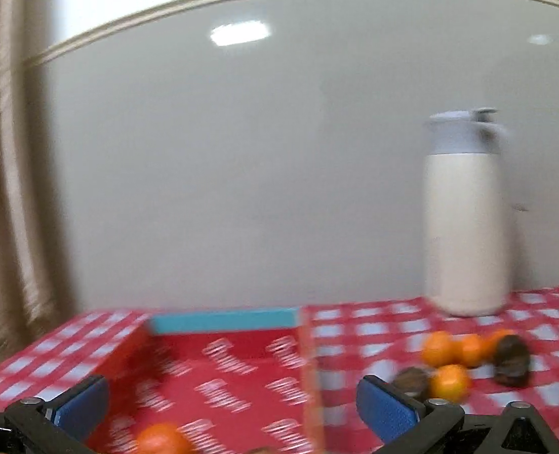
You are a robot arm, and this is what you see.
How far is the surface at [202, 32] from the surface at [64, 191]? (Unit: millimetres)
391
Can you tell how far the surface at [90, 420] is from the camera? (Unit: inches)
3.8
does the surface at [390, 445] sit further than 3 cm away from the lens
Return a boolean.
True
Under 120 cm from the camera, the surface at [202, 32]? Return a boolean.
True
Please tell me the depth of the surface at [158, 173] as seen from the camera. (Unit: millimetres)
616
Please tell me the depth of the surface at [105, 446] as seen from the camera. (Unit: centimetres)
23.2
